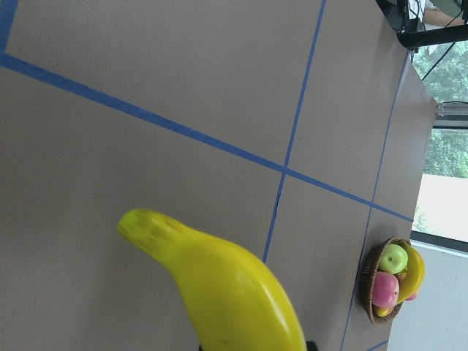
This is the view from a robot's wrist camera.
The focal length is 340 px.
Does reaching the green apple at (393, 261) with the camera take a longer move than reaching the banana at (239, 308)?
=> yes
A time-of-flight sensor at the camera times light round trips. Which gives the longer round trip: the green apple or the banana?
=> the green apple
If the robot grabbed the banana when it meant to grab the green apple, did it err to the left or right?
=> left
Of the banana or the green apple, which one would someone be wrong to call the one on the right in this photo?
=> the banana
